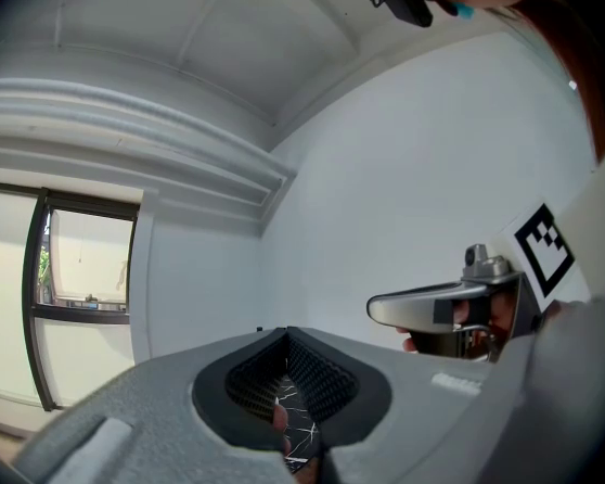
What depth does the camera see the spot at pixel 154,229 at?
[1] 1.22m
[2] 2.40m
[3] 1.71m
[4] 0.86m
4
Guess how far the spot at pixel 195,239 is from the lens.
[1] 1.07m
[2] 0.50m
1
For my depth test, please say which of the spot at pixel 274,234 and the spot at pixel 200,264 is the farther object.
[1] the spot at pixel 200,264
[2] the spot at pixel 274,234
2
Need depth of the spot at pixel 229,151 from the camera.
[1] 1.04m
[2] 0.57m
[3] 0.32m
1
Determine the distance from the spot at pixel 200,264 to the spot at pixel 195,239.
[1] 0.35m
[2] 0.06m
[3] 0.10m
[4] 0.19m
4
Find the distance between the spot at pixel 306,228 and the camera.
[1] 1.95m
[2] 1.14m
2
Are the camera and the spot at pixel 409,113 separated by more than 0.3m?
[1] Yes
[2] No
1
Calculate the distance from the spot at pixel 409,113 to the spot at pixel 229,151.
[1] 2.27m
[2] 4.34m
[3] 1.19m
3
